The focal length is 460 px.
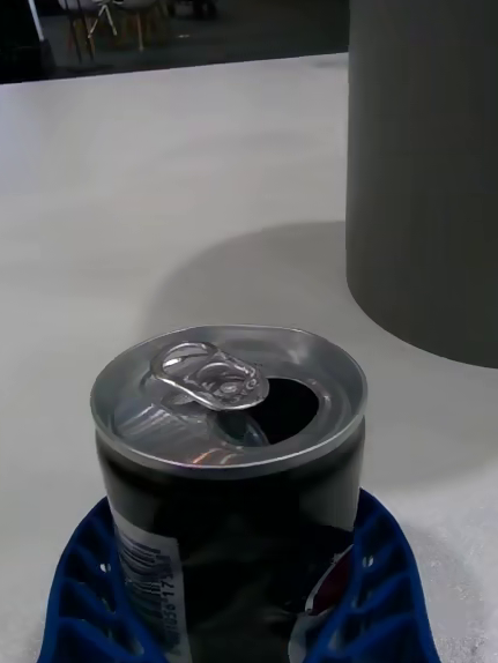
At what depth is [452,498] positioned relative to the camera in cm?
17.7

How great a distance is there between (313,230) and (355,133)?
0.117 metres

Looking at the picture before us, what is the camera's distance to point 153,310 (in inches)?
10.74

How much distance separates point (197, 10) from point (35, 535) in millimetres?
4986

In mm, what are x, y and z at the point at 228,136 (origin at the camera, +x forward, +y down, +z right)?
(492, -209, -22)

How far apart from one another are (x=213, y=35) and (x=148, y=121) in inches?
149.99

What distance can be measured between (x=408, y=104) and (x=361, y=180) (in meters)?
0.051

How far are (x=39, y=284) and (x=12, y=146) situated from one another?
0.301m

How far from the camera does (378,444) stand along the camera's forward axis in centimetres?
19.7

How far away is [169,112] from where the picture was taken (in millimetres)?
563

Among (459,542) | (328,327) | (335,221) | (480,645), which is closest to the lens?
(480,645)

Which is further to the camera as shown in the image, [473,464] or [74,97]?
[74,97]

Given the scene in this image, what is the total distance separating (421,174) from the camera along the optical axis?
188mm

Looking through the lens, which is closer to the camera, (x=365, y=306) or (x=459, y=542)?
(x=459, y=542)

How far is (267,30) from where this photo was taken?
367.6cm

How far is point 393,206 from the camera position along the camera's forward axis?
20.8 cm

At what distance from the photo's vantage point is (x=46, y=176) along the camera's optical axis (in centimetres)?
43.6

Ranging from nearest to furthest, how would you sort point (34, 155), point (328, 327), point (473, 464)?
point (473, 464) → point (328, 327) → point (34, 155)

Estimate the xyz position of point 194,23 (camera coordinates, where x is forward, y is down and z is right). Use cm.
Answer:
(398.0, -267.6, -47.2)

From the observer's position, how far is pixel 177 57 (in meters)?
3.403

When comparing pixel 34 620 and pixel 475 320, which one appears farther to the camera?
pixel 475 320

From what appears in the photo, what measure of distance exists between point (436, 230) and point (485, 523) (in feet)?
0.392

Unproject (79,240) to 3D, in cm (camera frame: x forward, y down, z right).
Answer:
(33.9, -6.8, -12.7)
